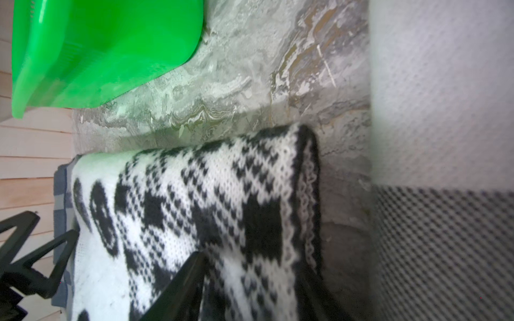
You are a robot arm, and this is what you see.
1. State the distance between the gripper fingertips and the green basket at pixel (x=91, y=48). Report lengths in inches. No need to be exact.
6in
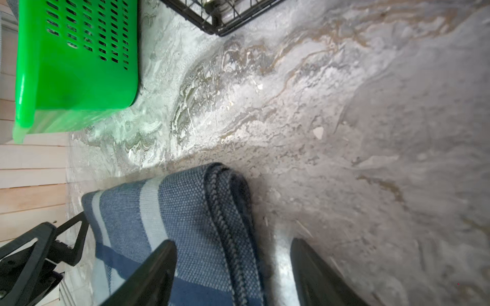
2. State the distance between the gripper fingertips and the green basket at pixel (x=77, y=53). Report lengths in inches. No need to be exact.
8in
